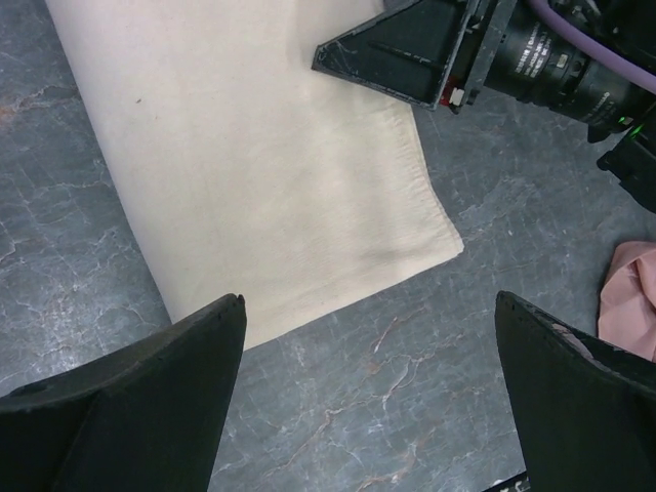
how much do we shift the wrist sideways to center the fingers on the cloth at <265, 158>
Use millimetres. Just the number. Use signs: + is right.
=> -64
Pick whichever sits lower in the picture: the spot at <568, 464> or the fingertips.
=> the spot at <568, 464>
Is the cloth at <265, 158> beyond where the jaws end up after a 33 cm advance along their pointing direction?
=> nope
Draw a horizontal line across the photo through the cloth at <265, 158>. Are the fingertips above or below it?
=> below
